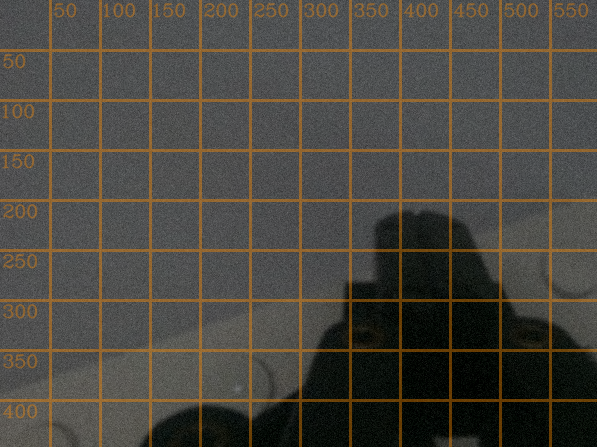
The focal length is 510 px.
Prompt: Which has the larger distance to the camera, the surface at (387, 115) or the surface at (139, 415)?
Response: surface at (387, 115)

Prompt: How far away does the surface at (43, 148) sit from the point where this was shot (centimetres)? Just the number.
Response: 18.2

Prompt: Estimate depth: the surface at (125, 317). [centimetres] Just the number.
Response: 15.5

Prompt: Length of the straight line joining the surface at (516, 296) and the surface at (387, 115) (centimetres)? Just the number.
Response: 8.5

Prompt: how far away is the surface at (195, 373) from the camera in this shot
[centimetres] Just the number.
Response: 11.6

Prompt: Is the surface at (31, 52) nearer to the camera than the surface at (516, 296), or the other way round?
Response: surface at (516, 296)

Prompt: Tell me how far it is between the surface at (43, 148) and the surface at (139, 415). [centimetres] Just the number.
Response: 10.8

